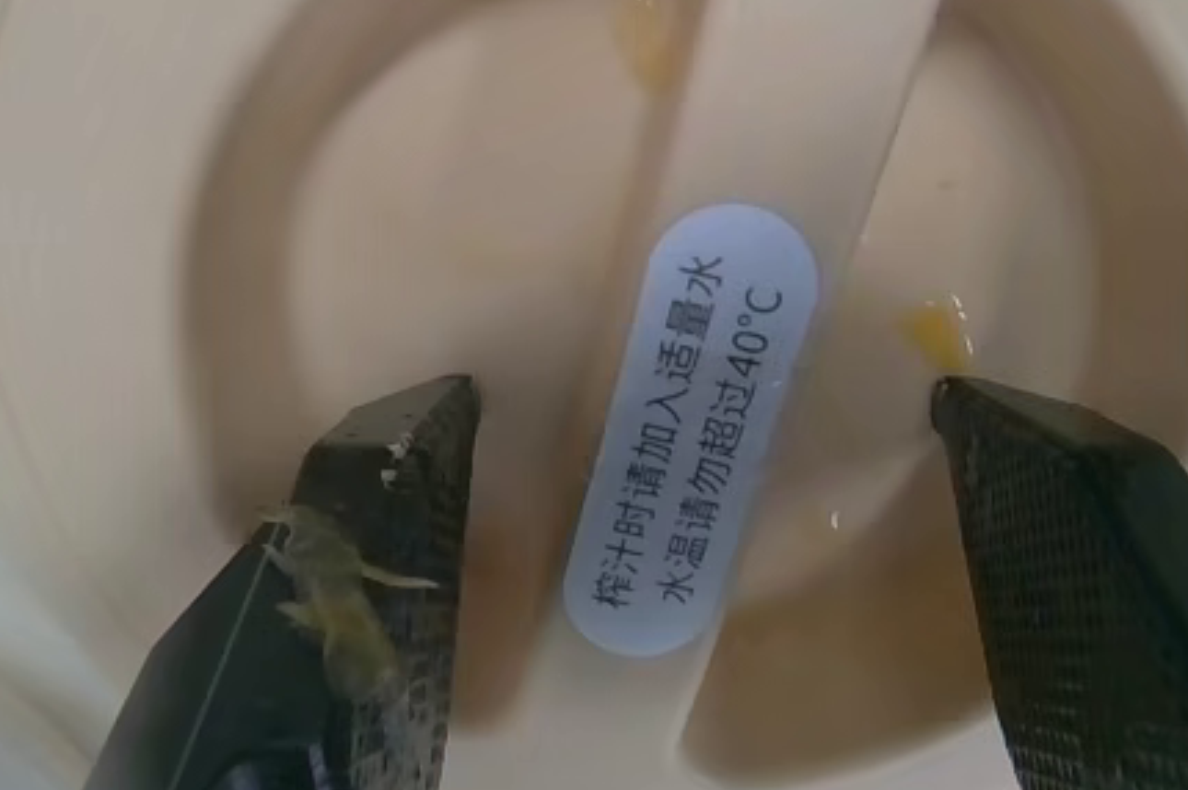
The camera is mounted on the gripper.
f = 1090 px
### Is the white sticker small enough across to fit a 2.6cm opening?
Yes

